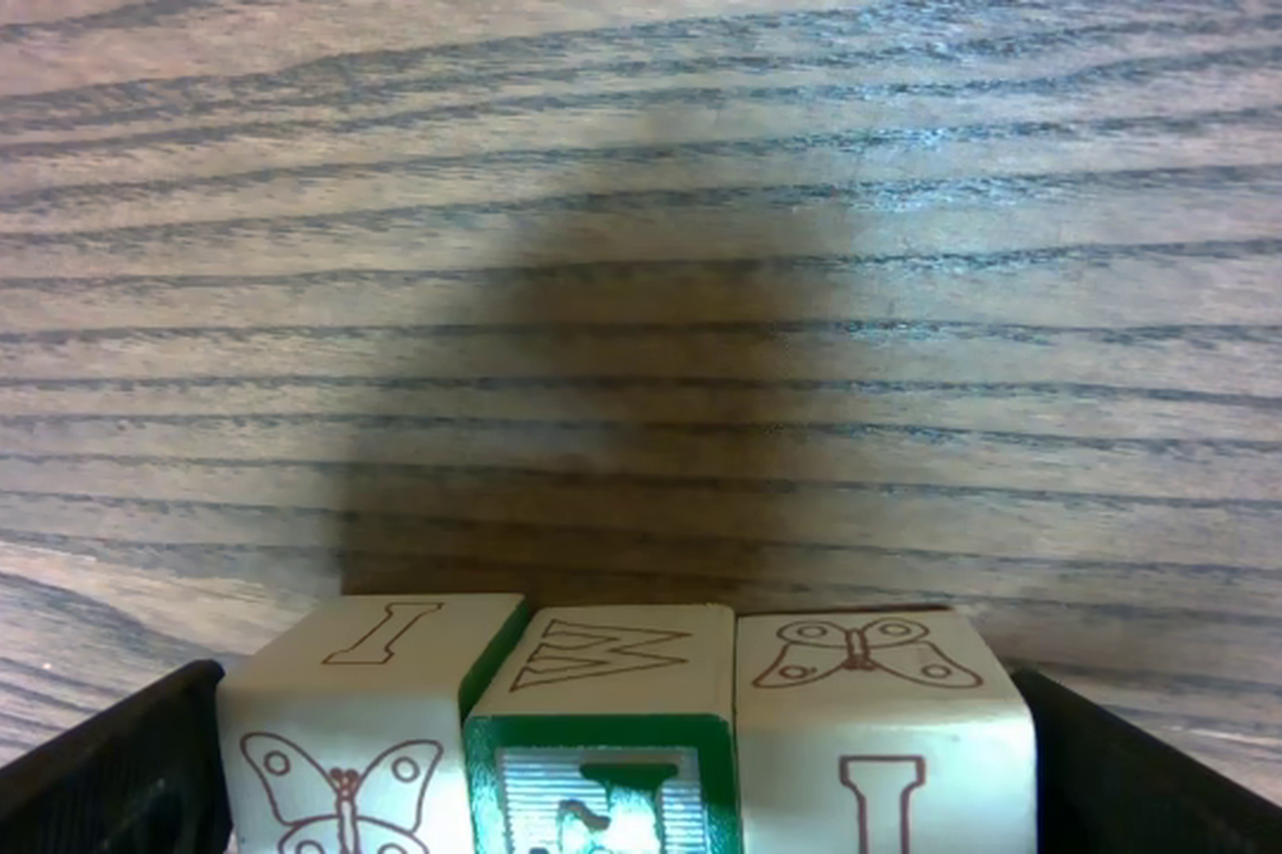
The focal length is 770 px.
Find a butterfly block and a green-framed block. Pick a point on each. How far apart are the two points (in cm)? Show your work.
Butterfly block: at (886, 743), depth ≈ 7.2 cm
Green-framed block: at (601, 743), depth ≈ 7.4 cm
Offset in the image plane ≈ 2.7 cm
Depth offset = 7.4 − 7.2 = 0.2 cm
Straight-line distance = √(offset in the image plane² + depth offset²) = √(2.7² + 0.2²) = 2.7 cm
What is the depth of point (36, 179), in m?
0.114
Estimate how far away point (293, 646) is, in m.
0.092
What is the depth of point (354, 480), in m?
0.115
